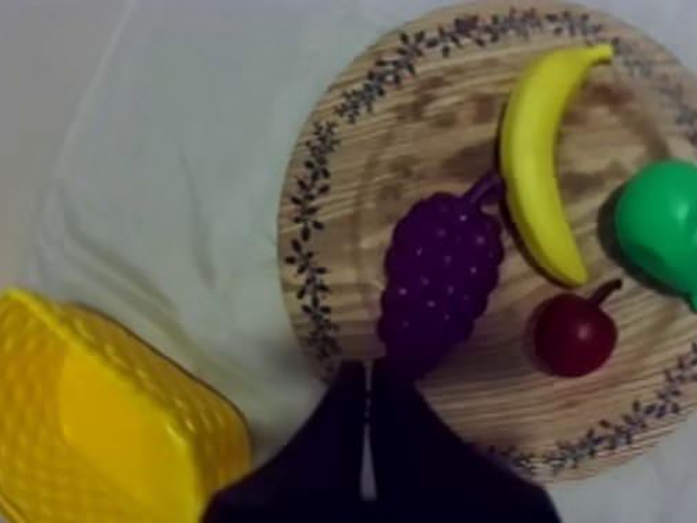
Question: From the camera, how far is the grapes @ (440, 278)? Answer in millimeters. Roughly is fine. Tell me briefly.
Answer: It's about 299mm away.

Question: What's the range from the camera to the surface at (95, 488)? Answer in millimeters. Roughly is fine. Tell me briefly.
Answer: Somewhere near 408mm.

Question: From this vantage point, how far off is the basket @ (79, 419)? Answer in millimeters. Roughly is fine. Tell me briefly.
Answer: 431mm or so.

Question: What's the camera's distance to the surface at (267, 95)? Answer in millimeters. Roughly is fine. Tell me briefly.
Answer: It's about 386mm away.

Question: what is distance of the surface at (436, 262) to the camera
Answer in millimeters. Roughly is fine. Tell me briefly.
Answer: 298mm, roughly.

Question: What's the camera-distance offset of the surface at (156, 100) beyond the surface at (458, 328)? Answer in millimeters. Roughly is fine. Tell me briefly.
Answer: By about 108mm.

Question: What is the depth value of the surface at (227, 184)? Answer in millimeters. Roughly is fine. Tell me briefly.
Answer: It's roughly 395mm from the lens.

